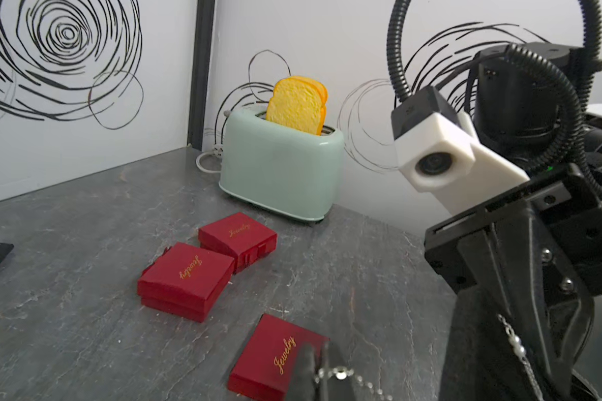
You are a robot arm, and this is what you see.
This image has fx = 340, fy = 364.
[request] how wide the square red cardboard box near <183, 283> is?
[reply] The square red cardboard box near <183, 283> is roughly 9.3 centimeters across.
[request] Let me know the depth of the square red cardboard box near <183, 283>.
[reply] The range from the camera to the square red cardboard box near <183, 283> is 39.9 centimeters.
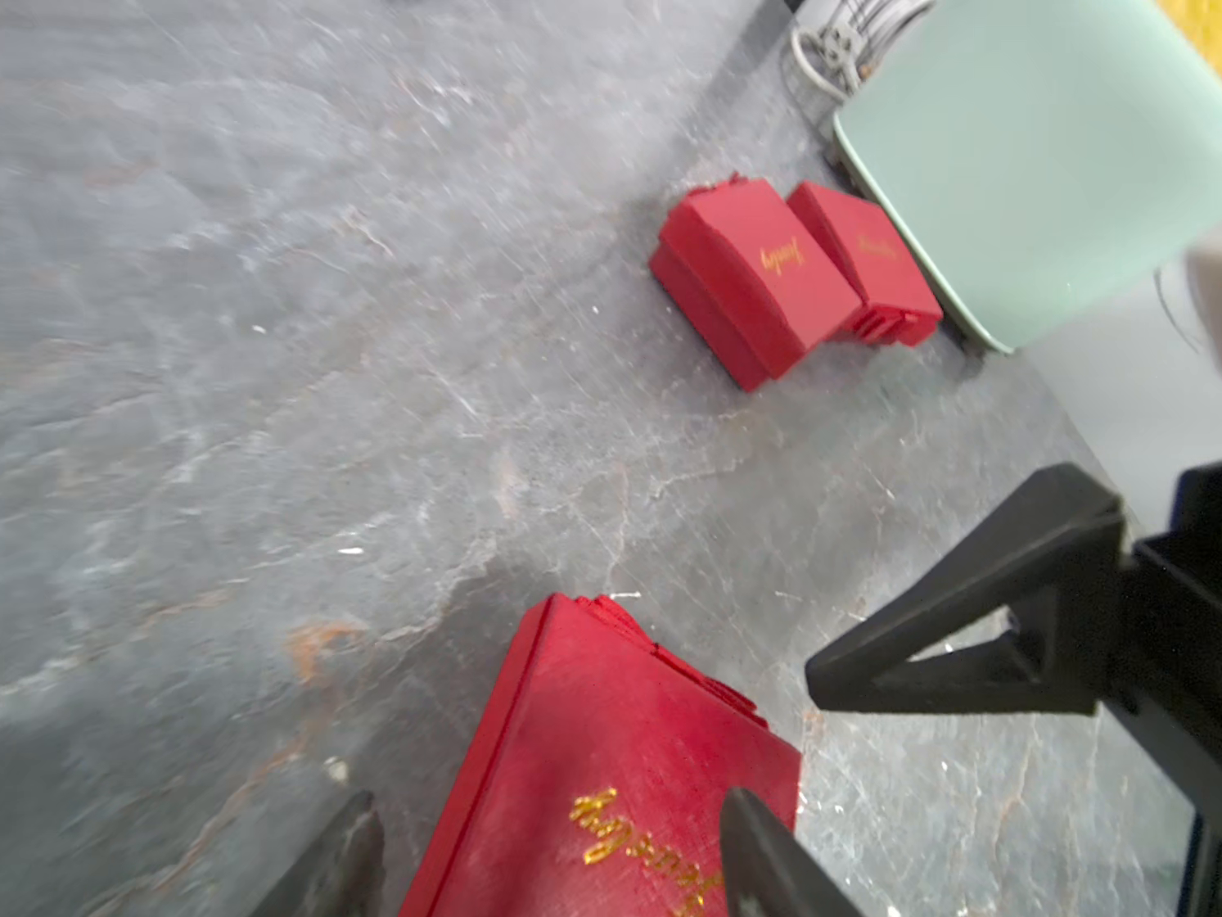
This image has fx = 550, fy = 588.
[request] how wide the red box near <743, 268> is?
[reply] The red box near <743, 268> is roughly 8.4 centimeters across.
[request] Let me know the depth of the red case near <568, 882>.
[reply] The range from the camera to the red case near <568, 882> is 11.3 centimeters.
